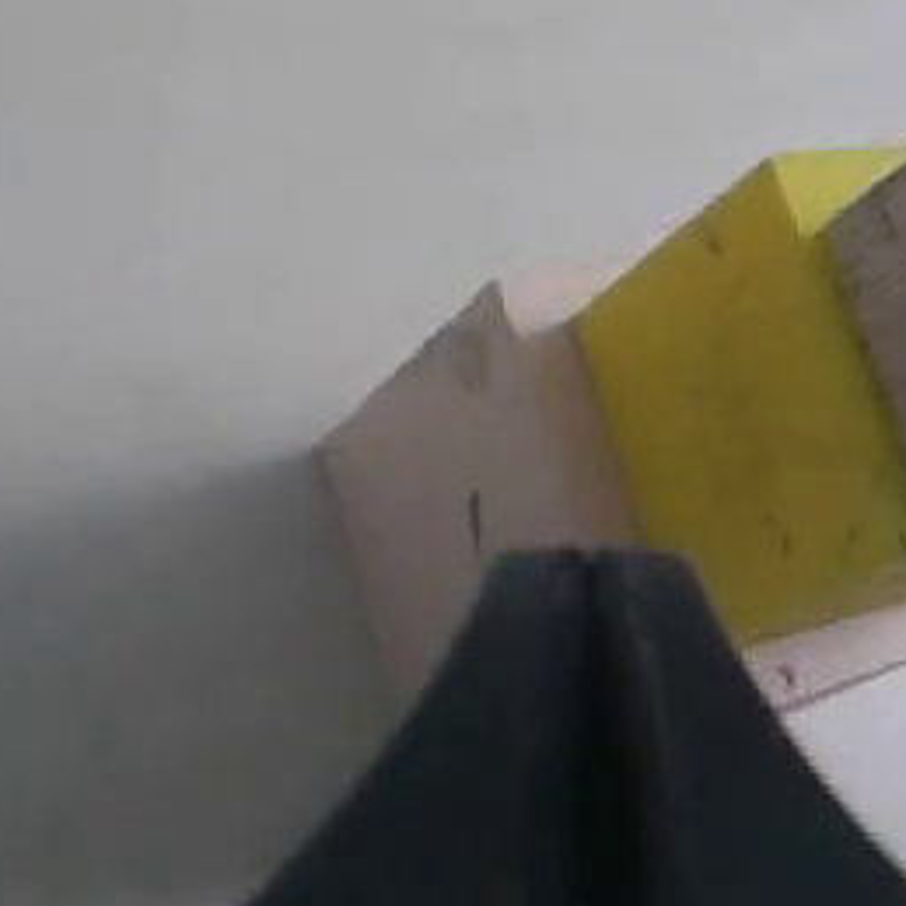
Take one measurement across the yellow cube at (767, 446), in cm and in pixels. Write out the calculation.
Actual size: about 6.5 cm
Endpoints: (739, 184), (787, 629)
Size in the image = sqrt((787 - 739)^2 + (629 - 184)^2) = 448 px
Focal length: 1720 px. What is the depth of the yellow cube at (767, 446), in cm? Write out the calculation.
Depth = focal length * actual size / size in the image = 1720 * 6.5 / 448 = 25.0 cm
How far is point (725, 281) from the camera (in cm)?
25.5
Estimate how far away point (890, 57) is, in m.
0.497
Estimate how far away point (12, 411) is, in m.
0.321
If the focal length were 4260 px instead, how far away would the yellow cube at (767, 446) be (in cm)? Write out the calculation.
Depth = focal length * actual size / size in the image = 4260 * 6.5 / 448 = 61.8 cm
